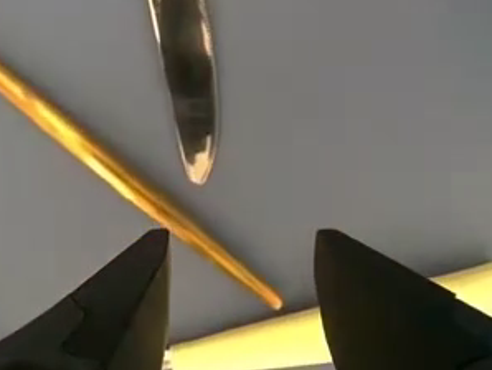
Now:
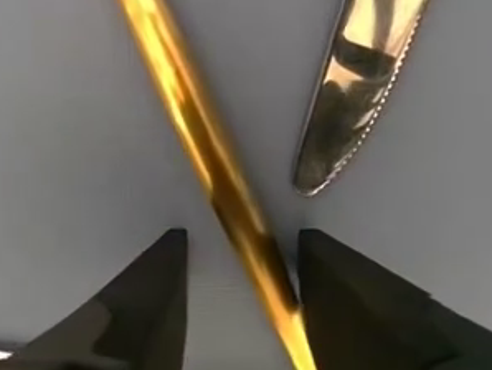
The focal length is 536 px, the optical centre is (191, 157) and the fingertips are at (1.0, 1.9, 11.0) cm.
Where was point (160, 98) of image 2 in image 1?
[88, 167]
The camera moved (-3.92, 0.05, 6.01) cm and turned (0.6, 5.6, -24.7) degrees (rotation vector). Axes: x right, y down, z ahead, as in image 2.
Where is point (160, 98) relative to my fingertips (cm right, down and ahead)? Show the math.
Match in image 1: (88, 167)
Lens distortion: small
Without the rotation = (88, 167) rotated by (-0.6, -5.6, 24.7) degrees = (38, 116)
Parallax in x = 38 - 160 = -122 px
Pixels from centre = 38 - 191 = -153 px
Depth = (focal length * move right - pixels from centre * move ahead) / parallax = (536 * (-3.92) - (-153) * 6.01) / (-122) = (-2101.12 - (-919.53)) / (-122) = -1181.59 / (-122) = 9.7 cm
Right of the camera = (x - centre x) * depth / focal length = (160 - 191) * 9.7 / 536 = -0.6 cm
Down from the camera = (y - centre y) * depth / focal length = (98 - 157) * 9.7 / 536 = -1.1 cm
From the fingertips = (right, down, depth) - fingertips = (-0.6, -1.1, 9.7) - (1.0, 1.9, 11.0) = (-1.6, -3.0, -1.3) cm
Is that point where the fingertips would close? no
